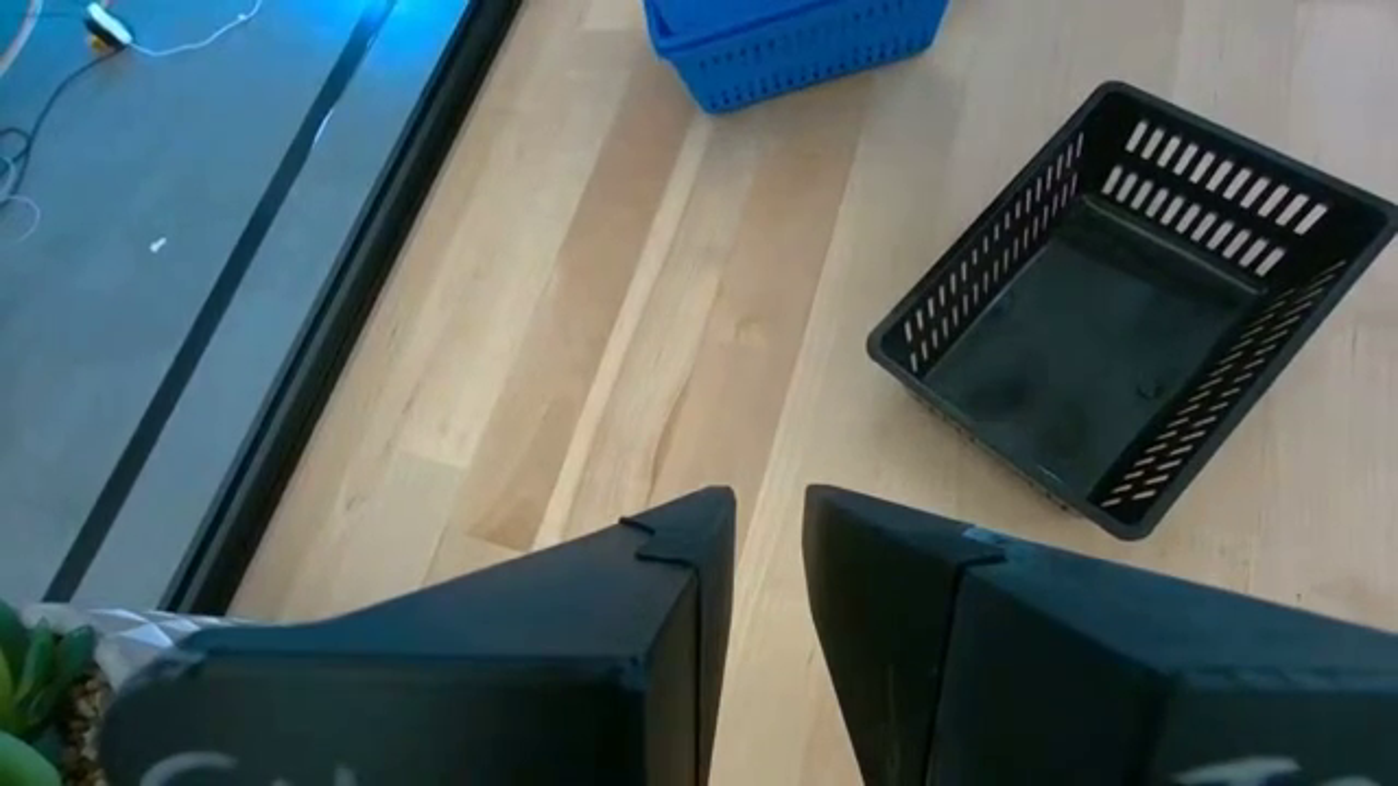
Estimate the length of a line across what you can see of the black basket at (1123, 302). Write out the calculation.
True size ≈ 11.4 cm
Opposite edges: (1011, 183), (1263, 389)
Size in pixels = √((1263 − 1011)² + (389 − 183)²) = 325 px
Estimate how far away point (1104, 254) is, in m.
0.311
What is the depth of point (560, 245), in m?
0.388
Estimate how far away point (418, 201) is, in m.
0.424
